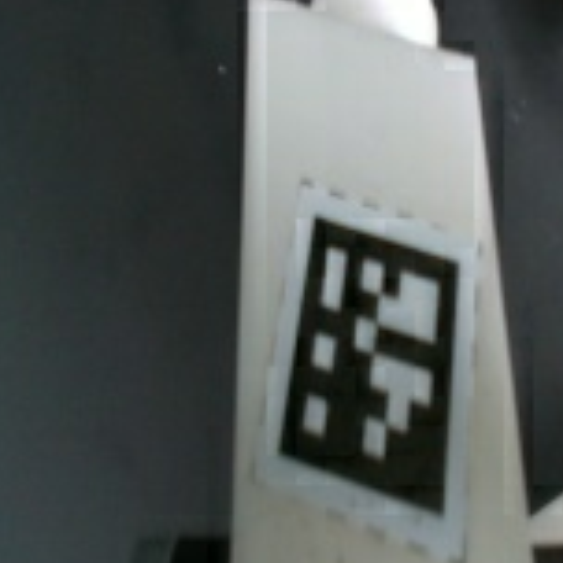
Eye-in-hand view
Estimate the distance between the camera and the spot at pixel 157,320. Roughly is fine. approx. 179 mm
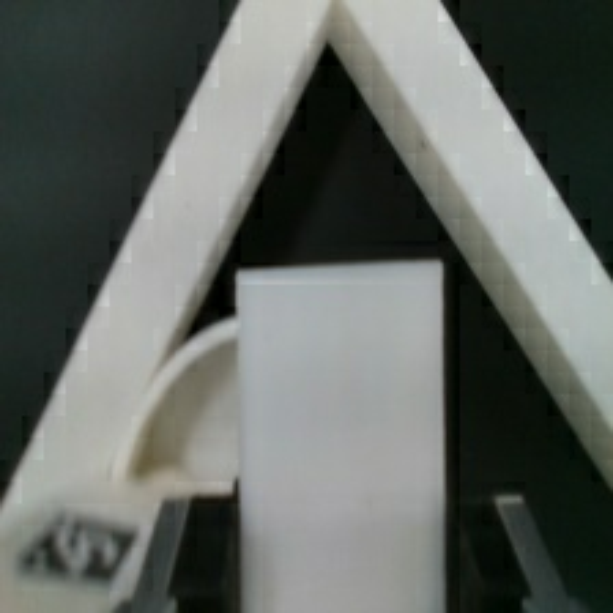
Estimate the distance between the camera and the spot at pixel 264,504. Roughly is fine. approx. 81 mm
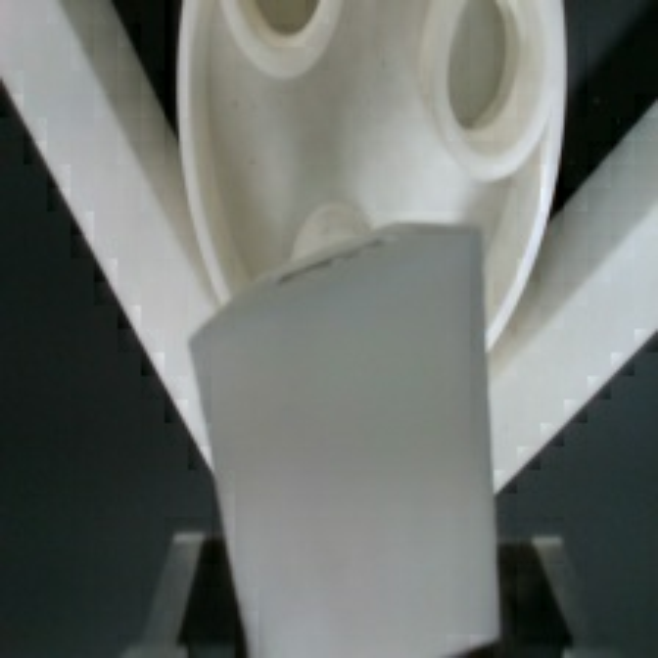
Estimate the distance between the camera and the spot at pixel 74,236. Roughly is fine. approx. 161 mm
